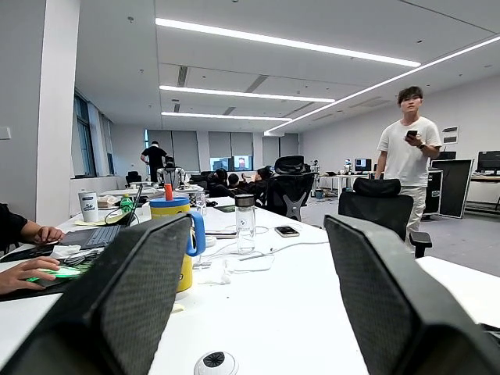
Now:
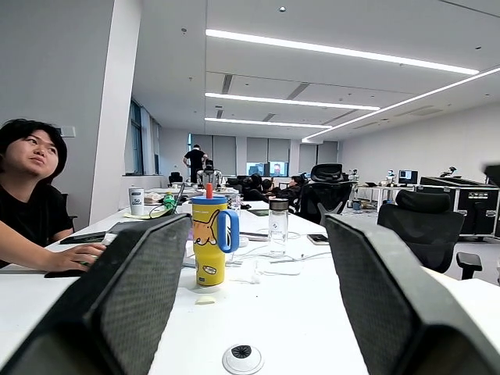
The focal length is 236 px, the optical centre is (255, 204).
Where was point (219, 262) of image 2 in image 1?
[185, 267]
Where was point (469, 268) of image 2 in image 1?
[421, 245]
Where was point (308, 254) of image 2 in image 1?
[277, 247]
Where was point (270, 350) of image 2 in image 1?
[244, 353]
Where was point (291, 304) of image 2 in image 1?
[262, 301]
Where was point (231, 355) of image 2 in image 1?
[203, 365]
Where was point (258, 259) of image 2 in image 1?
[228, 258]
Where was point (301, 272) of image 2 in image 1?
[271, 266]
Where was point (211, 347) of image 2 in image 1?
[181, 359]
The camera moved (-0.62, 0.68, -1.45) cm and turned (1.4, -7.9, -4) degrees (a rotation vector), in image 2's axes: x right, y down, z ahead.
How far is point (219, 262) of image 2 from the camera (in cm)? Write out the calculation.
Match in image 1: (185, 267)
Lens distortion: small
With the camera's turn undone = (185, 267) rotated by (-1.4, 7.9, 4) degrees = (215, 267)
Shift in y = 267 − 262 = 5 px, too small to triangulate
Depth by eye ≈ 56.1 cm
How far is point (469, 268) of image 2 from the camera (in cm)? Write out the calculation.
Match in image 1: (421, 245)
Lens distortion: small
With the camera's turn undone = (421, 245) rotated by (-1.4, 7.9, 4) degrees = (472, 270)
Shift in x = 472 − 469 = 3 px, too small to triangulate
Depth by eye ≈ 100.5 cm
